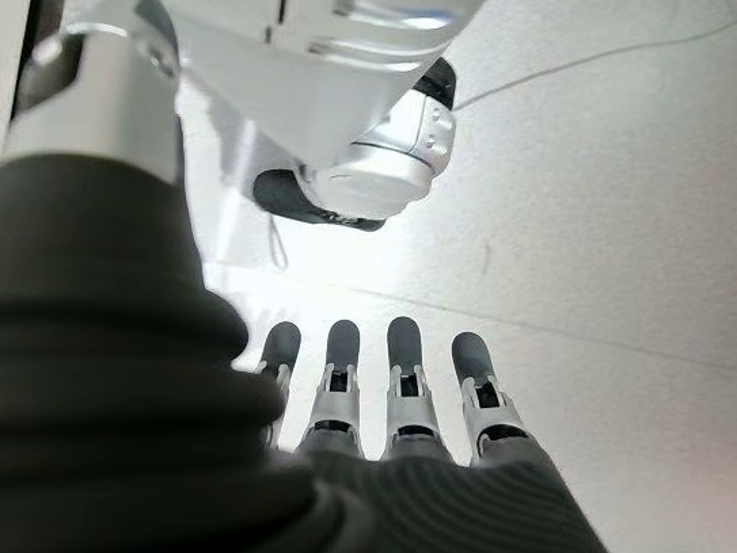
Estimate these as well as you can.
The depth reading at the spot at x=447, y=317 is 52 cm.
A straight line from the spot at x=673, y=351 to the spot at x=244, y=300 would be 56 cm long.
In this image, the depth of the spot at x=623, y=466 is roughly 56 cm.
